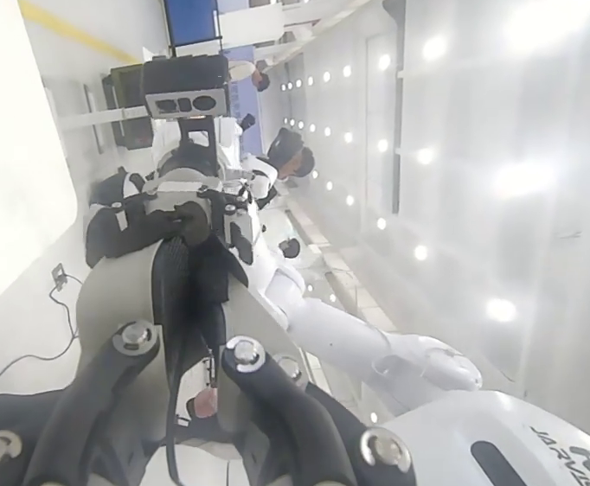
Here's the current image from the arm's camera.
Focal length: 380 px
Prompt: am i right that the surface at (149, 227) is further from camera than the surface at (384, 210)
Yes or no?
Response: No.

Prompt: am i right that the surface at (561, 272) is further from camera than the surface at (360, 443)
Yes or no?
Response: Yes.

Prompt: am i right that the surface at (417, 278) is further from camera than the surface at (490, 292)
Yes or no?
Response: Yes.

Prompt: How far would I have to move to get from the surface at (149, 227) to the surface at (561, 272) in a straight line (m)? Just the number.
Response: 5.34

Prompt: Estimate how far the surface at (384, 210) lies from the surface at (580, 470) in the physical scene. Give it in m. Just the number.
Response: 6.68

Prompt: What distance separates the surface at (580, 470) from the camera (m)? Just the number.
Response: 0.41

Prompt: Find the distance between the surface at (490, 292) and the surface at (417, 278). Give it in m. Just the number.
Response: 1.13

